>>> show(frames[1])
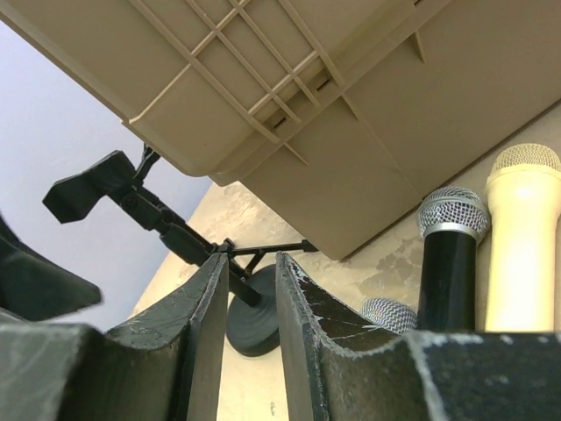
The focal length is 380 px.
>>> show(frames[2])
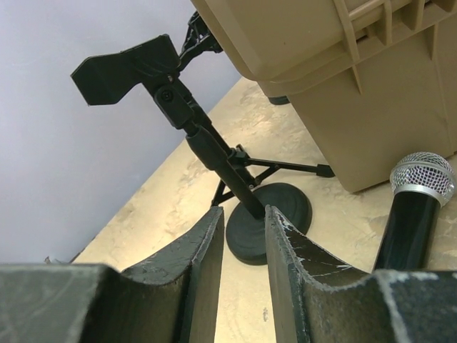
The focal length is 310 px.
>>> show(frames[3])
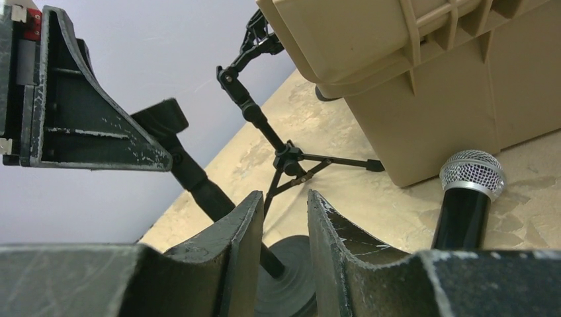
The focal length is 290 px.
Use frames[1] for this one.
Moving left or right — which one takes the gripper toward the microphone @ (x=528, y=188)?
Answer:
right
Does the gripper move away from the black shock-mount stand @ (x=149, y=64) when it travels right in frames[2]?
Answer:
yes
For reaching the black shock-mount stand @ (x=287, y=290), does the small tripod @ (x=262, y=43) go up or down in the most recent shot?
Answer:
down
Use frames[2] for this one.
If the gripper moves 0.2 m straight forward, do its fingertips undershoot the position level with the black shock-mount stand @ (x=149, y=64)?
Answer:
no
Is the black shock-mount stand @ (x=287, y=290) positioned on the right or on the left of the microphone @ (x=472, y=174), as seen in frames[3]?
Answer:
left
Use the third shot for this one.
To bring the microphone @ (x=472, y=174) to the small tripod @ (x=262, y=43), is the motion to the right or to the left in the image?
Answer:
left
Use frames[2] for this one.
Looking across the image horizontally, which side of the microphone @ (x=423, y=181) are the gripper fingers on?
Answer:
left
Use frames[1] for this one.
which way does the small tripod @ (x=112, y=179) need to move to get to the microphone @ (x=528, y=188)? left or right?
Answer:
right
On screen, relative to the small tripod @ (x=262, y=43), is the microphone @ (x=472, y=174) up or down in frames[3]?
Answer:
down
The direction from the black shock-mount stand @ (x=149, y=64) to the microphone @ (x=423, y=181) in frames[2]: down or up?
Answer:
down
